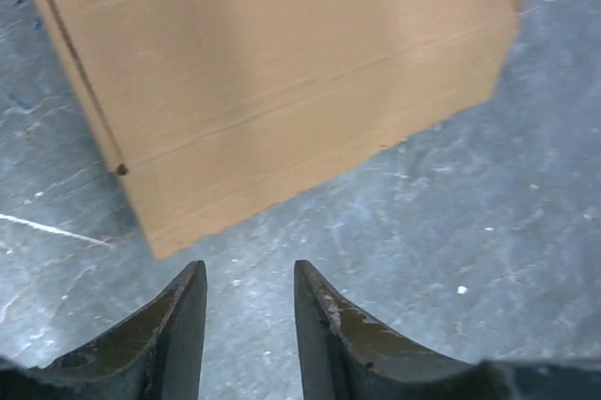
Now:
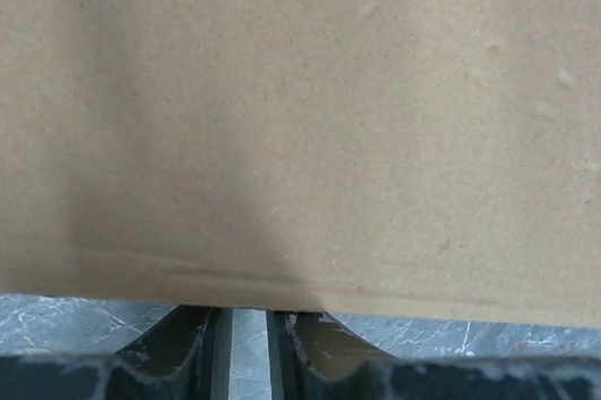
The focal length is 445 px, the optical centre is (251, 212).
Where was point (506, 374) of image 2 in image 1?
on the gripper
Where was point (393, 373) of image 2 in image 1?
on the gripper
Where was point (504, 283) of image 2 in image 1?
[409, 112]
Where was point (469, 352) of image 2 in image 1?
[403, 174]
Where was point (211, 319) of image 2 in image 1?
on the gripper
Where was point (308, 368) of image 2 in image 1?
on the gripper
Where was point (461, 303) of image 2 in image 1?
[390, 123]
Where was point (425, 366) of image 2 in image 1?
on the gripper
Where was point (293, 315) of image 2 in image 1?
on the gripper
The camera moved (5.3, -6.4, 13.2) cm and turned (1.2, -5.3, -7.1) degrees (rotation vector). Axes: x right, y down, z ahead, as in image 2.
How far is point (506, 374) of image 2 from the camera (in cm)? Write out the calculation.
Same point in image 1: it moves with the camera, so can't triangulate
Depth ≈ 3.3 cm
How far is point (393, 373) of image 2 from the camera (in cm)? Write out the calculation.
Same point in image 1: it moves with the camera, so can't triangulate
Depth ≈ 3.3 cm
